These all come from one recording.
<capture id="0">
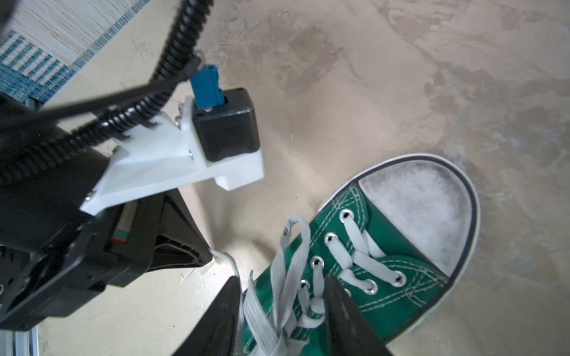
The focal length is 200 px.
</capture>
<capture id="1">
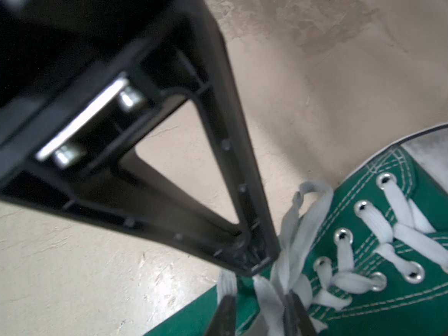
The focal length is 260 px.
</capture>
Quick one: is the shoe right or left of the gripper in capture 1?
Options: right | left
right
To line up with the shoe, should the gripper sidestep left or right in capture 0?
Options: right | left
right
